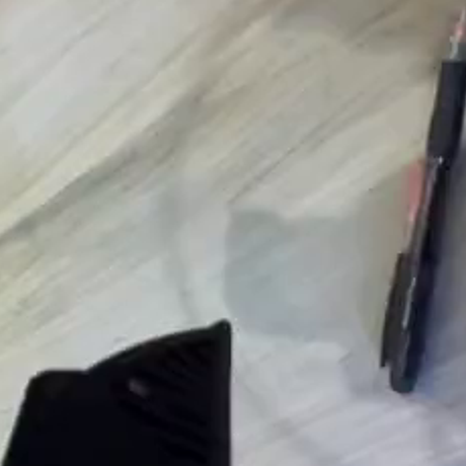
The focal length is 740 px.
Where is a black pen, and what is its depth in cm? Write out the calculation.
Position in the image: (416, 260)
Opposite edges: (394, 389), (462, 10)
Size in the image = √((462 − 394)² + (389 − 10)²) = 385 px
True size ≈ 14.3 cm
Distance = focal length × true size ÷ size in the image = 740 × 14.3 ÷ 385 = 27.5 cm
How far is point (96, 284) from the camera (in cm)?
33.2
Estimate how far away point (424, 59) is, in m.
0.271
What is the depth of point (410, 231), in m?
0.285
